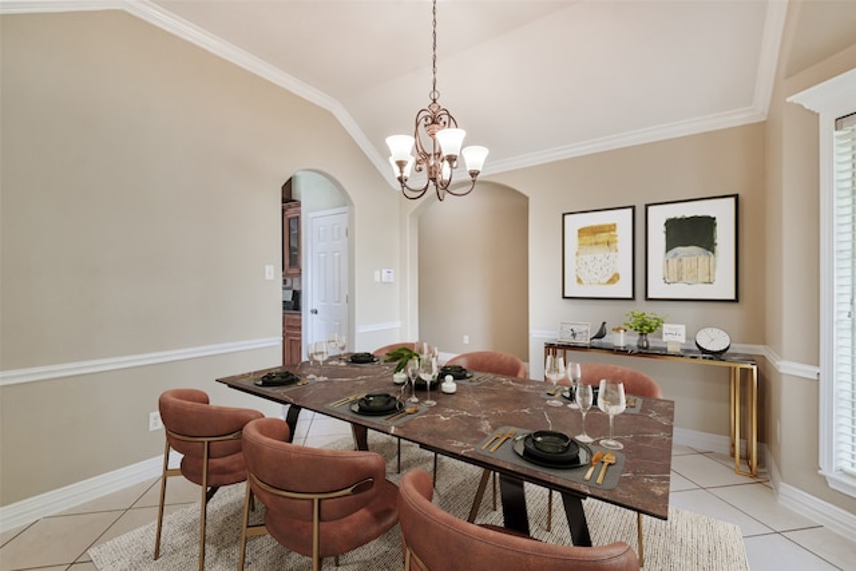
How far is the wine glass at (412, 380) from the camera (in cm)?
193.5
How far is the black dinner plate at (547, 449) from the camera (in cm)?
124.9
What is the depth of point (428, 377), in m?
1.908
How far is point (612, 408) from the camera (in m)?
1.425
